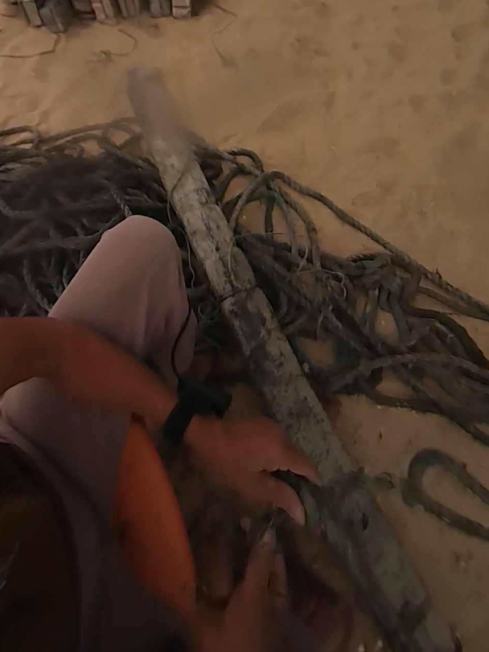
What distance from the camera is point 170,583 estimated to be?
456 millimetres

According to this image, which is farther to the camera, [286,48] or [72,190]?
[286,48]

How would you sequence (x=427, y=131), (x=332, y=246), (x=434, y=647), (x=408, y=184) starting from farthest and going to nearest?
1. (x=427, y=131)
2. (x=408, y=184)
3. (x=332, y=246)
4. (x=434, y=647)

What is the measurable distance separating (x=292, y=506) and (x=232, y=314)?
1.249 feet

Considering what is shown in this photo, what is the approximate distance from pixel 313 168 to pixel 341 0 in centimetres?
140.4

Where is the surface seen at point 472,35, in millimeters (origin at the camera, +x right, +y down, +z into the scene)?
(1073, -1382, 1510)

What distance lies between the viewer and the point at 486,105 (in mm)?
1320

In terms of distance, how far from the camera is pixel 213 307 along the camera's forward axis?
80.7 centimetres

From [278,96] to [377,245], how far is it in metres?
0.688

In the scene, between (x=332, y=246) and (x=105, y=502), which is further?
(x=332, y=246)

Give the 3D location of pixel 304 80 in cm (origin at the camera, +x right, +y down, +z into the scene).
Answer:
(24.0, -98.5, 122.0)

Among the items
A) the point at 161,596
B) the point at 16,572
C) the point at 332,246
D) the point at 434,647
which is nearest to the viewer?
the point at 16,572

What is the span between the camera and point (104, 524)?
0.540 m

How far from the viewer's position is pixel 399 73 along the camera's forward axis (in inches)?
55.92

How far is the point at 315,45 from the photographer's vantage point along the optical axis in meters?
1.426

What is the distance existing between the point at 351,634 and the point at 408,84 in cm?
176.9

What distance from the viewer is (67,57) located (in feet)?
4.467

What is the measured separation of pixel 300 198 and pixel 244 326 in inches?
22.34

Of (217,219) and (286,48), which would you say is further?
(286,48)

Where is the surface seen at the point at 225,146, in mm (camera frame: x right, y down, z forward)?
(-66, -645, 1098)

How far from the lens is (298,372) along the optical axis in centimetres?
71.6

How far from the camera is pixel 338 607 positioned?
2.736ft

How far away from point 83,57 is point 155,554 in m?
1.950
